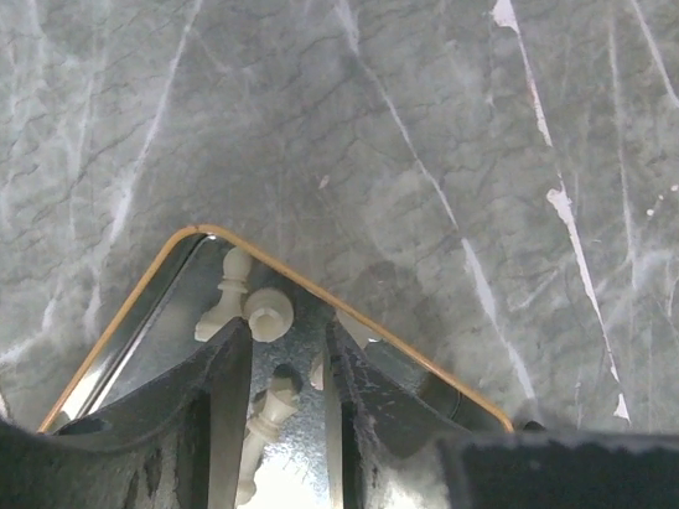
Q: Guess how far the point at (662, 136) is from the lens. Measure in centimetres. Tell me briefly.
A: It's about 21 centimeters away.
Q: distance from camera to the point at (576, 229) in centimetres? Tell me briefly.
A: I'd estimate 21 centimeters.
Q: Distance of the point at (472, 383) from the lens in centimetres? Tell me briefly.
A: Estimated at 20 centimeters.
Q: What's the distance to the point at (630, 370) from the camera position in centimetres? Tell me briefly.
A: Approximately 21 centimeters.
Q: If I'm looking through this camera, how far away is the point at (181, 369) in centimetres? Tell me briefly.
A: Close to 10 centimeters.
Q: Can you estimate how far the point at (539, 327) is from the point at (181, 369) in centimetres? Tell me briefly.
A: Best guess: 15 centimeters.
